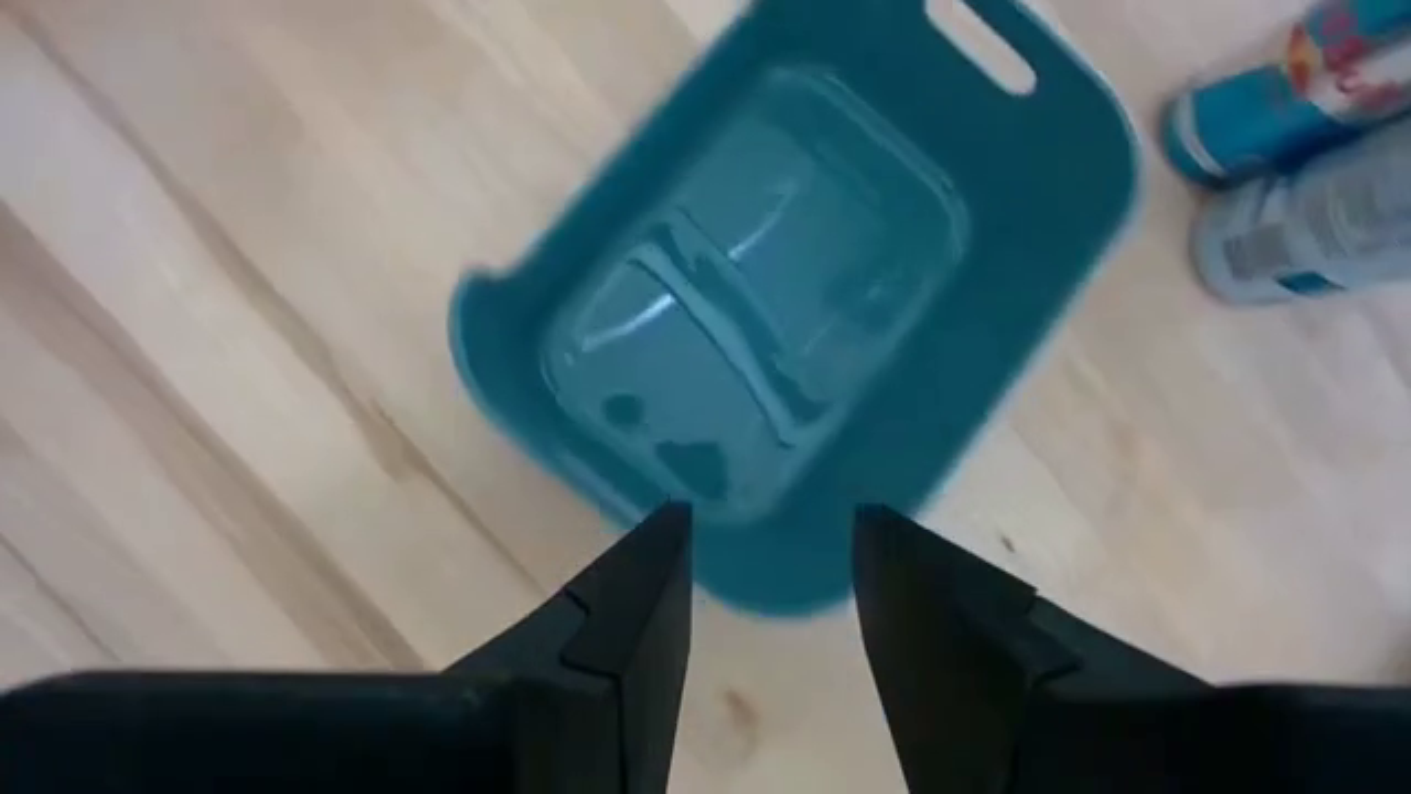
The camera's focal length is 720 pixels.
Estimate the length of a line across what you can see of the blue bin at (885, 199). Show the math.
True span ≈ 15.0 cm
Edges: (649, 121), (990, 411)
Span in pixels = √((990 - 649)² + (411 - 121)²) = 448 px
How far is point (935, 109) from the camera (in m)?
0.275
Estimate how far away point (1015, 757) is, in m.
0.061
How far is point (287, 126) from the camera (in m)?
0.261
